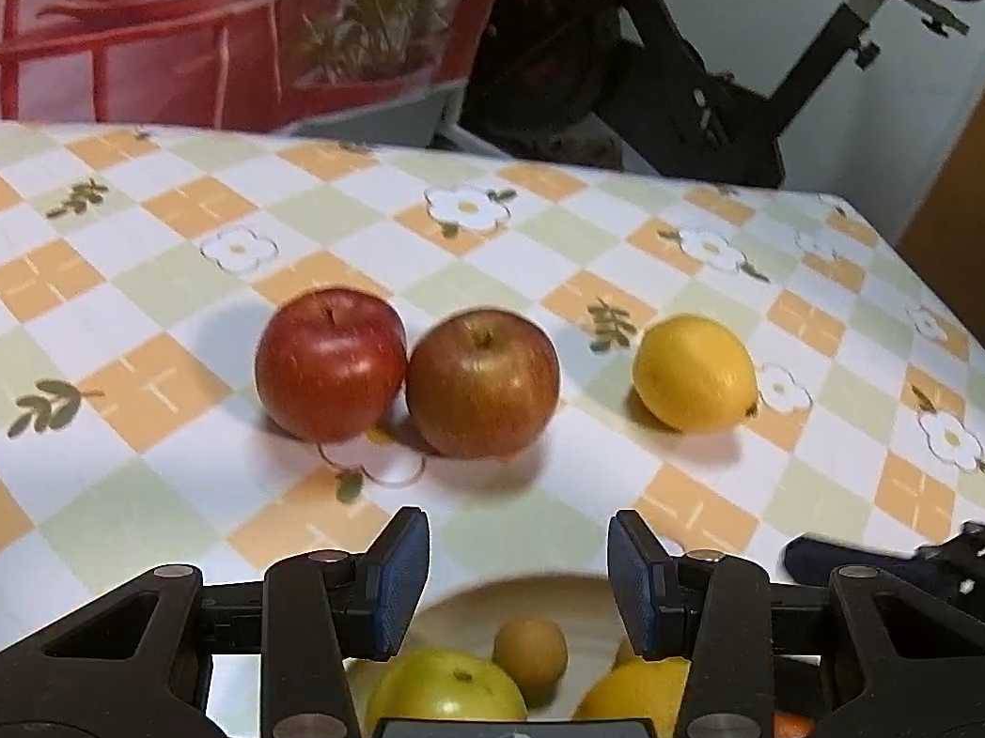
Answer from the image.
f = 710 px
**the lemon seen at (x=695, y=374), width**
6.1 cm

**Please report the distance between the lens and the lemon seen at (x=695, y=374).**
32.0 cm

